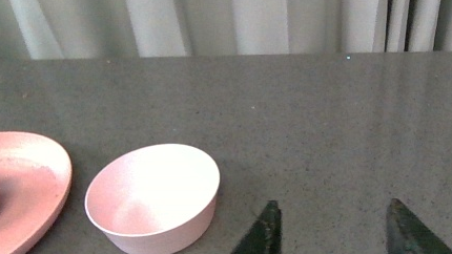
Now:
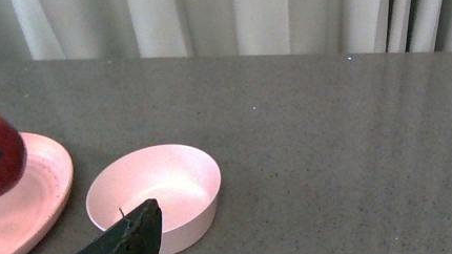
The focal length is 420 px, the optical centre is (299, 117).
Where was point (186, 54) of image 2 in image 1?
[185, 53]
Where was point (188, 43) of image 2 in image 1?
[187, 43]
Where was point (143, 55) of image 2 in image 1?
[142, 54]
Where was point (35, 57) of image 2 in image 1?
[33, 56]
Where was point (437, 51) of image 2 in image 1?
[436, 51]
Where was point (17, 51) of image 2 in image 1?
[16, 51]
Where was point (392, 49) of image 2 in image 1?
[391, 48]
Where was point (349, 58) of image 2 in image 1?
[348, 57]
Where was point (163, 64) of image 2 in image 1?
[162, 64]
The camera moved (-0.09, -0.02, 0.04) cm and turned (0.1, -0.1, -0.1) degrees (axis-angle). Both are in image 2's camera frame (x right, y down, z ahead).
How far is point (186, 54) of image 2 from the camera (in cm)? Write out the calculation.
Same point in image 1: (185, 53)
Lens distortion: small
Without the rotation = (185, 53) rotated by (-0.1, 0.1, 0.1) degrees = (186, 54)
Disparity in x = 186 − 186 = 0 px, too small to triangulate
Depth ≈ 72.5 cm
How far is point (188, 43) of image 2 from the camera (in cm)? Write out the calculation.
Same point in image 1: (187, 43)
Lens distortion: small
Without the rotation = (187, 43) rotated by (-0.1, 0.1, 0.1) degrees = (188, 44)
Disparity in y = 44 − 43 = 1 px, too small to triangulate
Depth ≈ 72.5 cm
